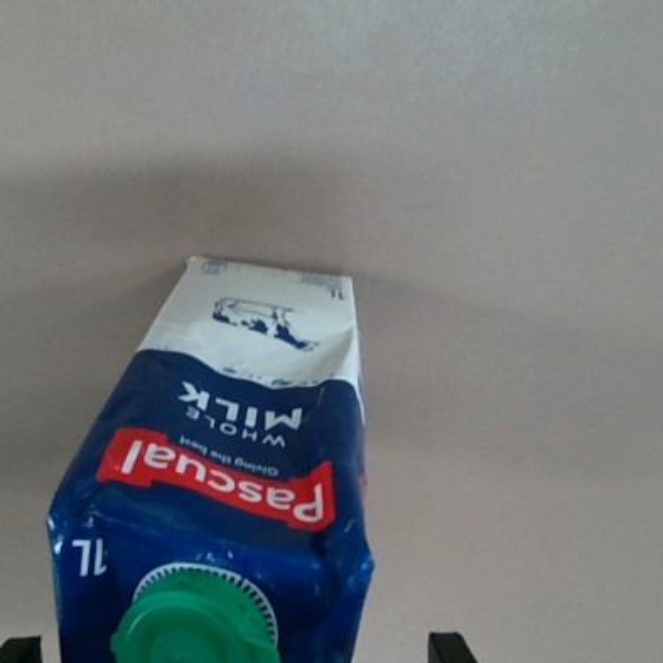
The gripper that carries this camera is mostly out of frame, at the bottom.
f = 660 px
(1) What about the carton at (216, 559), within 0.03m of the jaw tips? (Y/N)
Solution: N
